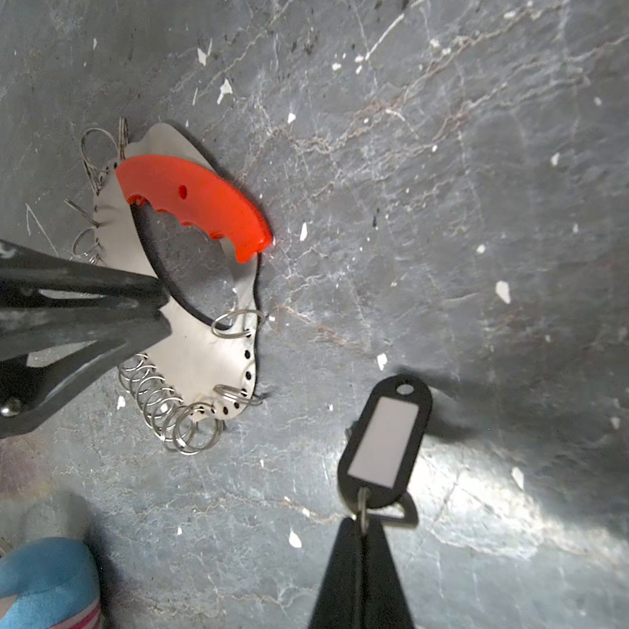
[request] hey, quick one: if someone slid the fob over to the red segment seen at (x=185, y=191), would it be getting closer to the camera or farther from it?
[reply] farther
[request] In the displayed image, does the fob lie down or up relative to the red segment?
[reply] down
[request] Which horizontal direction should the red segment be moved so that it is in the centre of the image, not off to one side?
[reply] right
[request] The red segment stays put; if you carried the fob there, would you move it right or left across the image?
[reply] left
